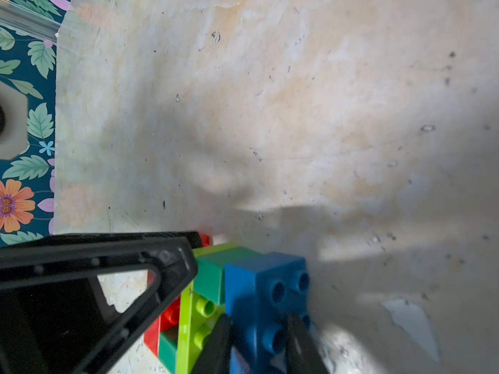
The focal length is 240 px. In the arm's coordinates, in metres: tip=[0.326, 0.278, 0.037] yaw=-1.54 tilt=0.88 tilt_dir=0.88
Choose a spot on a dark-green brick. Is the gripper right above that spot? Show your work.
Dark-green brick: pixel (212, 278)
Going straight down, the gripper lands at: (253, 326)
Error right in the picture ~ -0.018 m
Error up in the picture ~ 0.016 m
Picture right, in the arm's axes = (cos(yaw), sin(yaw)) = (cos(-1.54), sin(-1.54)) = (0.031, -1.000)
Picture up, in the arm's axes = (-sin(yaw), cos(yaw)) = (1.000, 0.031)
Move = error right * picture right + error up * picture up = -0.018 * (0.031, -1.000) + 0.016 * (1.000, 0.031) = (0.015, 0.018) m
Target = tip + move = (0.326, 0.278) + (0.015, 0.018) = (0.341, 0.296) m
Length of the move = sqrt(0.015**2 + 0.018**2) = 0.023 m
Lined up (within 0.02 m)? 0.023 >= 0.02, so no
